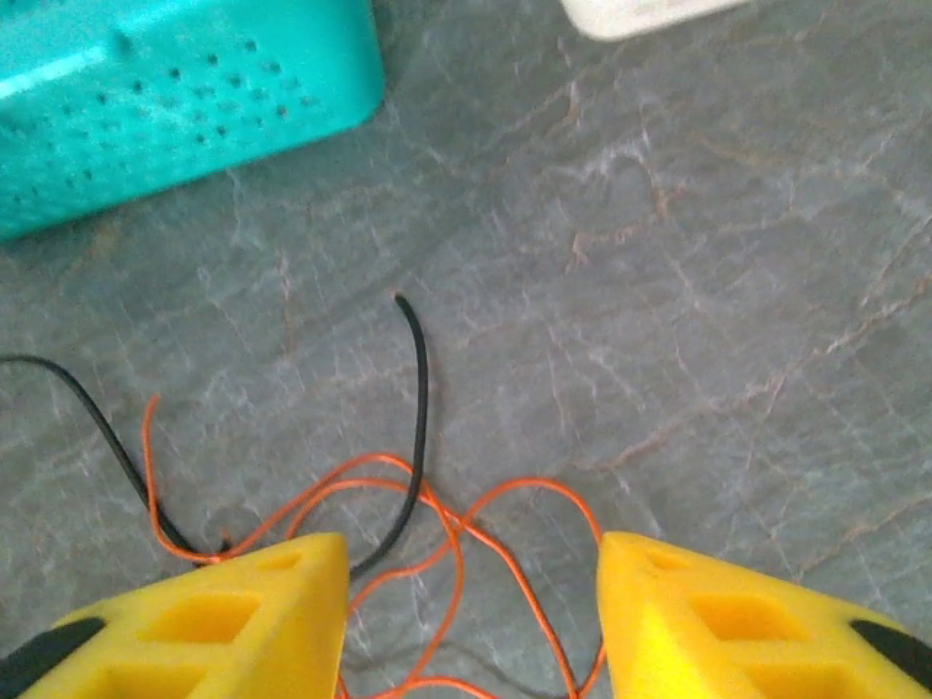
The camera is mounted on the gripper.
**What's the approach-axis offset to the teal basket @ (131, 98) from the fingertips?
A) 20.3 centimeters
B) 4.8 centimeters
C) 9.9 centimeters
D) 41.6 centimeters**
C

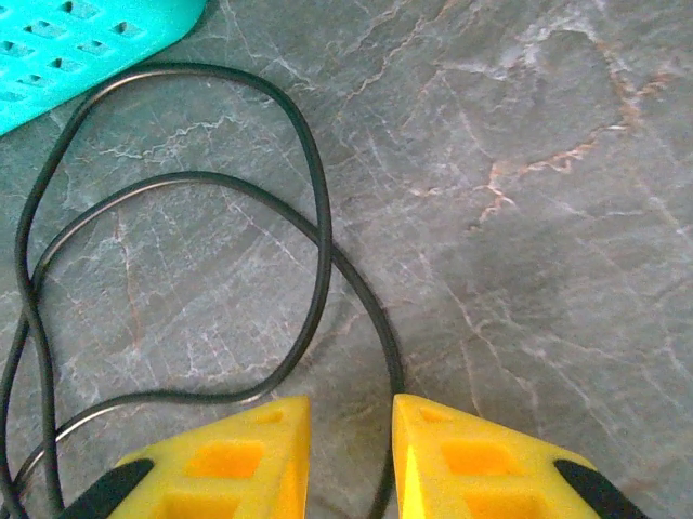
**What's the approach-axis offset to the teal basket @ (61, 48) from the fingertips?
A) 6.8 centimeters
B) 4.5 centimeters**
B

